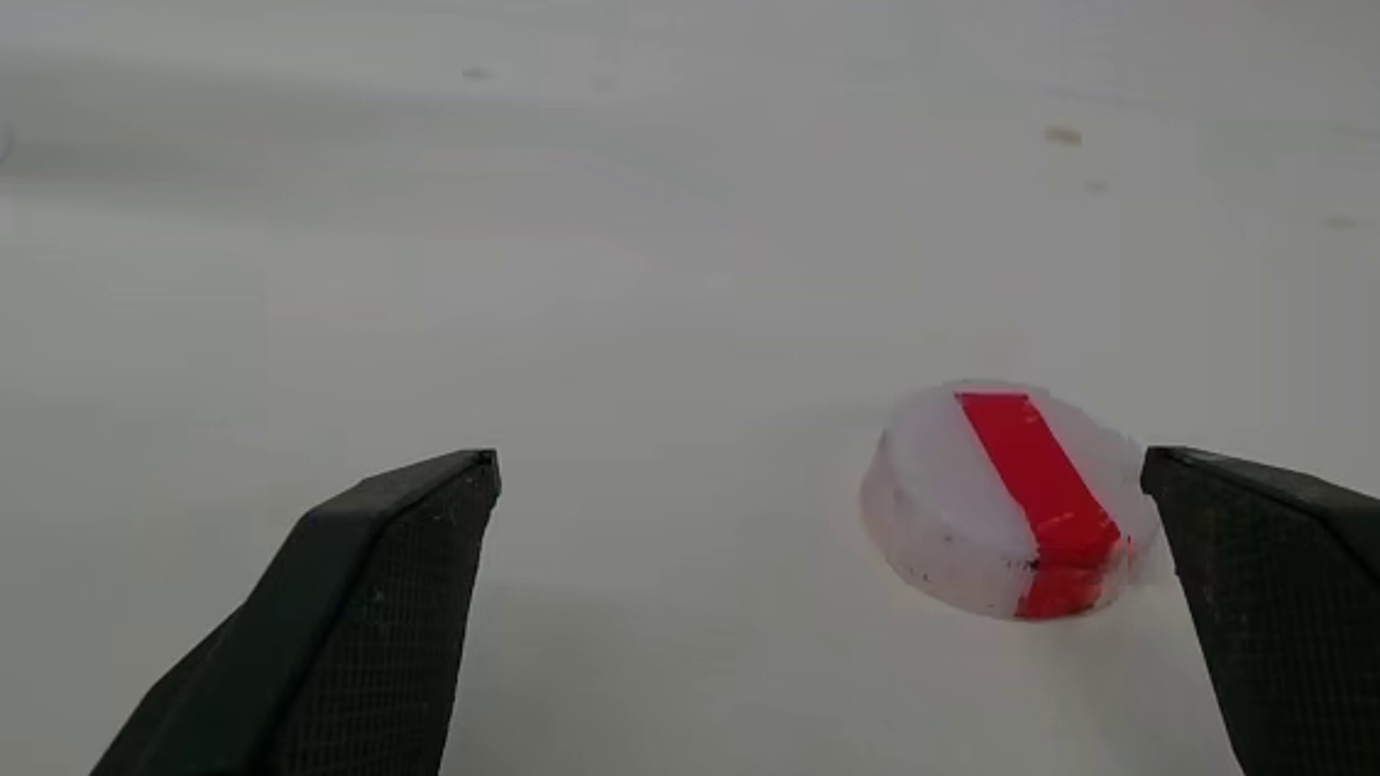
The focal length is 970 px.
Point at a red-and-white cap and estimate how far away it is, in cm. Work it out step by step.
Location: (1006, 505)
Edge pixels: (880, 439), (1132, 565)
Size in the image = √((1132 − 880)² + (565 − 439)²) = 282 px
True size ≈ 4.0 cm
Depth = focal length × true size ÷ size in the image = 970 × 4.0 ÷ 282 = 13.8 cm
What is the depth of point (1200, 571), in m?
0.09
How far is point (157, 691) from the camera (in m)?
0.06
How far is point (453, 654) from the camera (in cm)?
8.5
